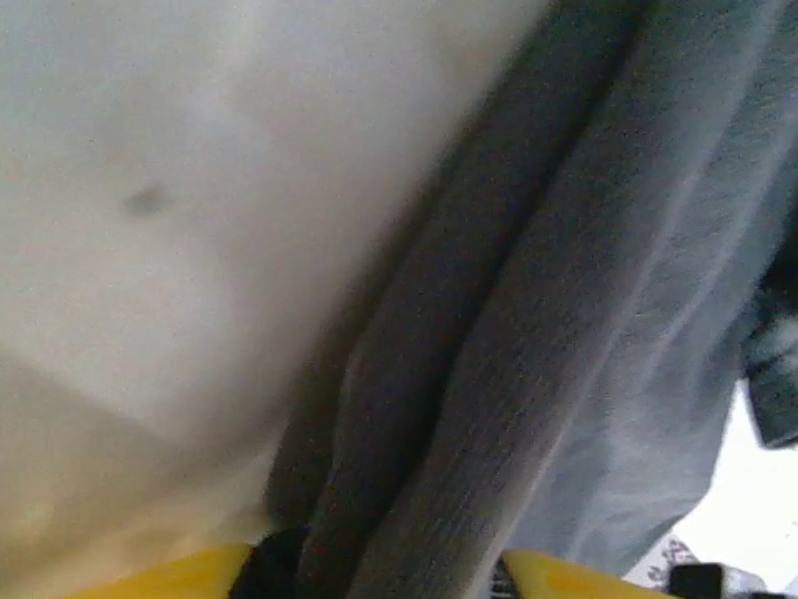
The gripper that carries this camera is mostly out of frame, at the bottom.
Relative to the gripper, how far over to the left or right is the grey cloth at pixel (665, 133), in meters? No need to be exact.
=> My estimate is 0.03 m right.
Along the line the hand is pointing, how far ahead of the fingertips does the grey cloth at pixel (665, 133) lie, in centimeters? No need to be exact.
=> Still 1 cm.
